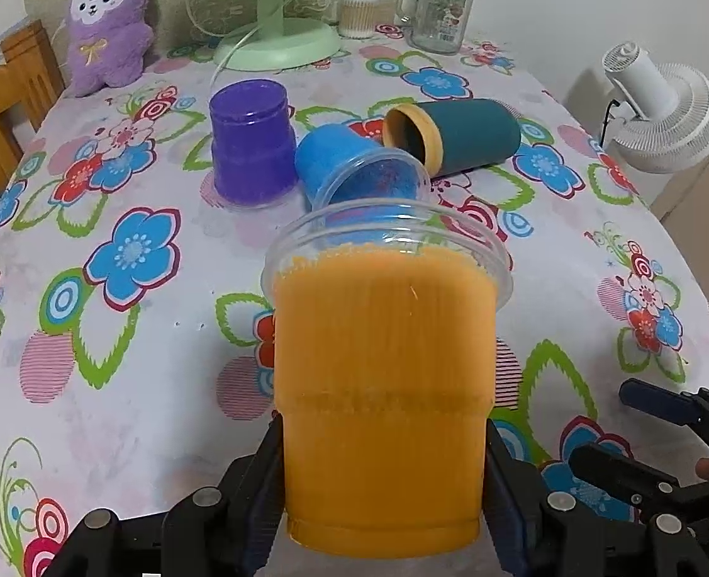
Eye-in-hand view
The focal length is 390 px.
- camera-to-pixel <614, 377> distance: 21.7 cm
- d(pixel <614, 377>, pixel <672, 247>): 19.7 cm
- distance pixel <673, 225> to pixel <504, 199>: 119.0 cm
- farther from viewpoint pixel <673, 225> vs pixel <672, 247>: pixel <673, 225>
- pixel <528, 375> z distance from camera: 21.6 cm
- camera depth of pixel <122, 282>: 24.0 cm
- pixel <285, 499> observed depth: 8.6 cm
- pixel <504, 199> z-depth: 30.1 cm
